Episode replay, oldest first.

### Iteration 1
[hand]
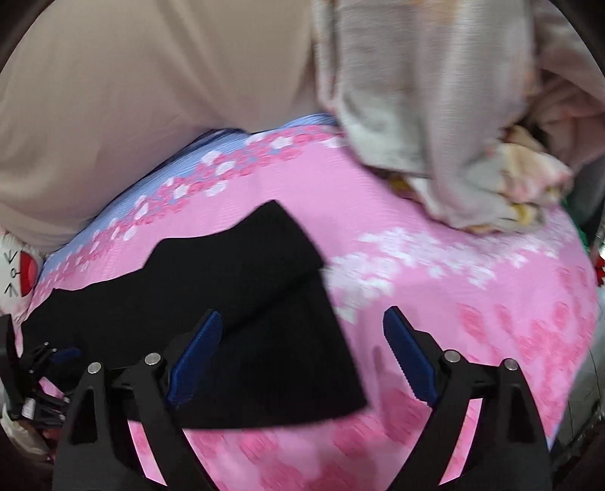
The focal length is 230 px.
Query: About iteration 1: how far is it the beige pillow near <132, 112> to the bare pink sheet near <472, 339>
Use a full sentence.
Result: The distance from the beige pillow near <132, 112> to the bare pink sheet near <472, 339> is 48 centimetres.
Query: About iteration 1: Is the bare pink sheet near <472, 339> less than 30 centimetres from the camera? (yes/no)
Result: Yes.

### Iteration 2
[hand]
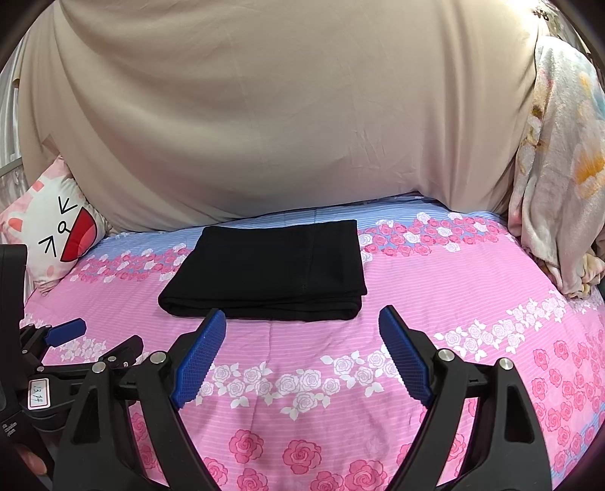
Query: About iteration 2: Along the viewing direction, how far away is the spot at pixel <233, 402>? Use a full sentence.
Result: The distance from the camera to the spot at pixel <233, 402> is 18 centimetres.
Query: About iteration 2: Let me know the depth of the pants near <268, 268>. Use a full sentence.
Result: The estimated depth of the pants near <268, 268> from the camera is 33 centimetres.
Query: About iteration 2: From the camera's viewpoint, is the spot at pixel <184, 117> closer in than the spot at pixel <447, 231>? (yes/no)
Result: Yes.
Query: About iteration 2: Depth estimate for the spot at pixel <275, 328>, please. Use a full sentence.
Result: Measured from the camera, the spot at pixel <275, 328> is 26 centimetres away.
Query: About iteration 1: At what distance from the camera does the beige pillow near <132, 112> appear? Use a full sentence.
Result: The distance between the camera and the beige pillow near <132, 112> comes out to 25 centimetres.
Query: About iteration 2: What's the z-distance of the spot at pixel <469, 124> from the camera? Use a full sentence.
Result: The distance between the camera and the spot at pixel <469, 124> comes out to 29 centimetres.
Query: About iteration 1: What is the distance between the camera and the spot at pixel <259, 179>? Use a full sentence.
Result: As far as I can tell, the spot at pixel <259, 179> is 24 centimetres from the camera.
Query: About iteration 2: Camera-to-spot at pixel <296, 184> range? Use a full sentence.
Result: The picture puts the spot at pixel <296, 184> at a depth of 40 centimetres.
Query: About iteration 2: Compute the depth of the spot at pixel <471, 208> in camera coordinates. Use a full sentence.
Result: The distance between the camera and the spot at pixel <471, 208> comes out to 40 centimetres.
